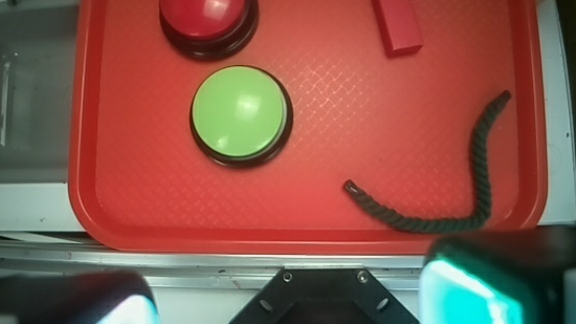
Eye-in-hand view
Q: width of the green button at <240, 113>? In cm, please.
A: 7.4 cm or so.
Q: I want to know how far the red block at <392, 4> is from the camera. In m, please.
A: I'd say 0.297 m.
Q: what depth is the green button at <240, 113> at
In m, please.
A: Around 0.269 m.
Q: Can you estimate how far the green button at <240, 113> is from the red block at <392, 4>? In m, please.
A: About 0.165 m apart.
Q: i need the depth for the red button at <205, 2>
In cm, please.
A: The depth is 27.7 cm.
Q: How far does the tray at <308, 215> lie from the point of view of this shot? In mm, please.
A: The camera is 299 mm from the tray at <308, 215>.
